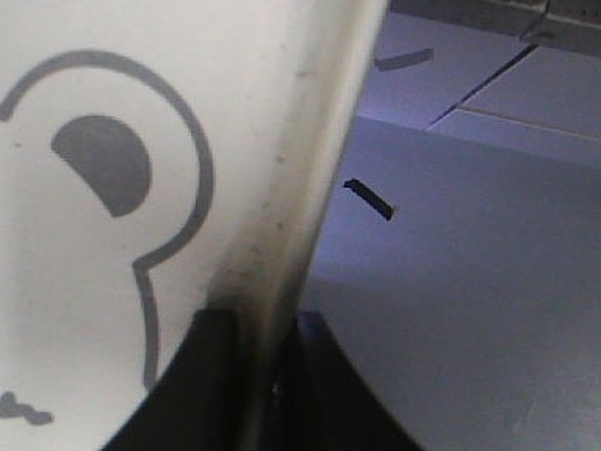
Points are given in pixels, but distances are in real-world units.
Euclidean distance the spot at pixel 69,191 to the spot at pixel 232,19 = 4cm
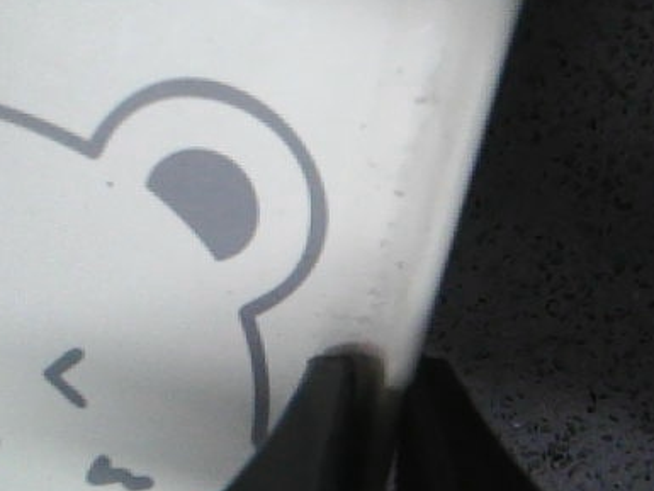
Euclidean distance the spot at pixel 293,276 to the spot at pixel 33,158 = 4cm
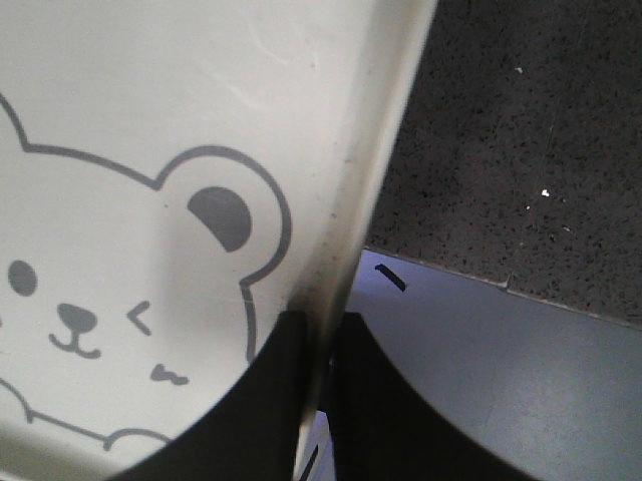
Euclidean distance the spot at pixel 162,245 to the spot at pixel 616,111 = 22cm
